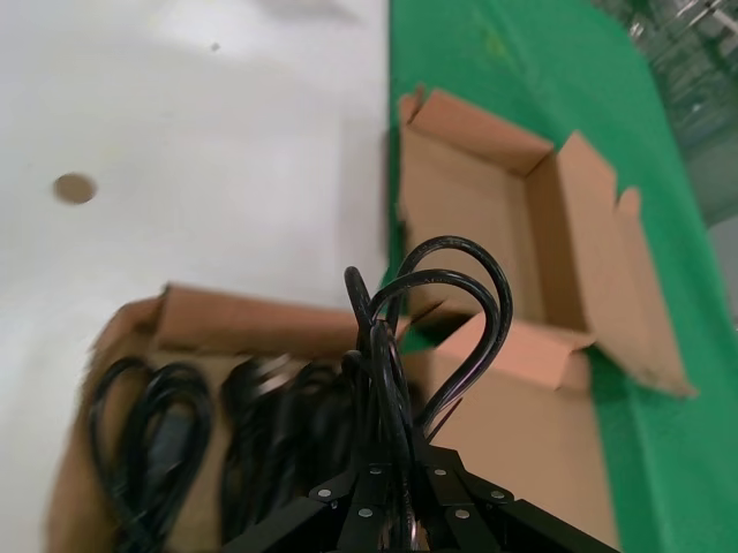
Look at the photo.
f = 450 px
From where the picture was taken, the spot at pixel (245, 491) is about twenty-eight centimetres away.
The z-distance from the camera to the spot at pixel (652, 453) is forty-six centimetres.
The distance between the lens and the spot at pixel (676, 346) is fifty-seven centimetres.
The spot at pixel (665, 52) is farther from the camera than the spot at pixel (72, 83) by three hundred sixteen centimetres.
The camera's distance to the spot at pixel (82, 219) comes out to thirty-three centimetres.
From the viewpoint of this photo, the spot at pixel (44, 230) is thirty-one centimetres away.
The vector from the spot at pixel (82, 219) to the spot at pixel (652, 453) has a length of fifty-six centimetres.
